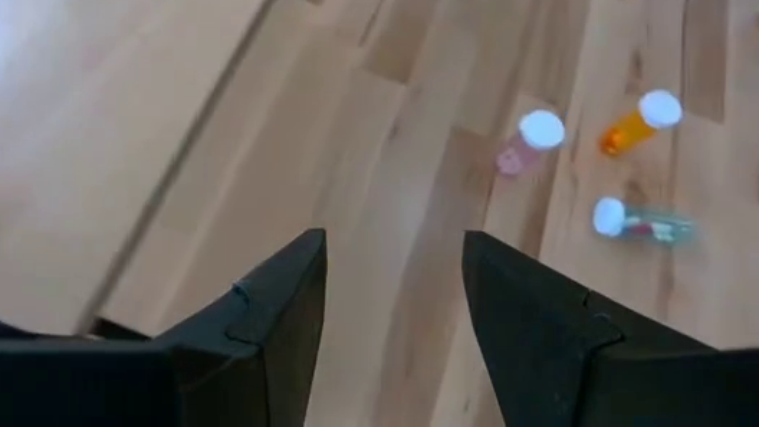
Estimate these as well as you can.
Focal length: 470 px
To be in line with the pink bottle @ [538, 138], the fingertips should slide 10 cm to the right.
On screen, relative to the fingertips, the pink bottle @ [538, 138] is higher.
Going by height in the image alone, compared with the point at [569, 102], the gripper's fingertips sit lower.
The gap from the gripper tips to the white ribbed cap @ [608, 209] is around 28 cm.
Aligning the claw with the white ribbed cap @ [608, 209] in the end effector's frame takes 17 cm to the right and 8 cm down.
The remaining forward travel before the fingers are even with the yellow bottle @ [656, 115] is 21 cm.
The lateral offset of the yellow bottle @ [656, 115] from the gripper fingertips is 19 cm to the right.
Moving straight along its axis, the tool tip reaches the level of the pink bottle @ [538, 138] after 19 cm.
